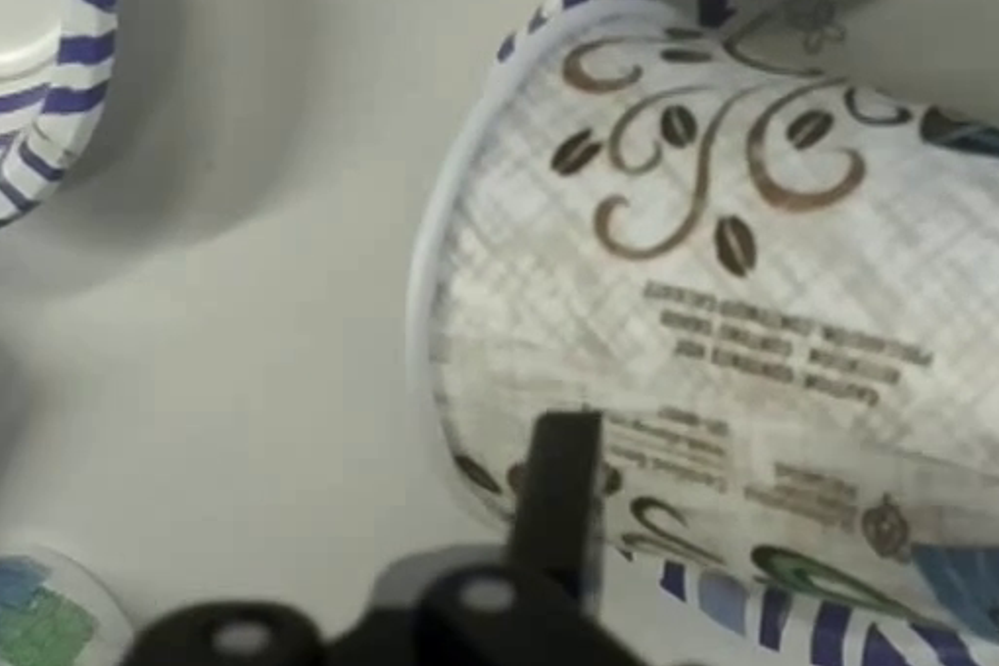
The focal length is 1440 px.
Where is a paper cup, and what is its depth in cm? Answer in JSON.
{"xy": [947, 365], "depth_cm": 16.5}
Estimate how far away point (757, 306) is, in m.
0.18
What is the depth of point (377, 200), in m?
0.31
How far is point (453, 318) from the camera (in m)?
0.20
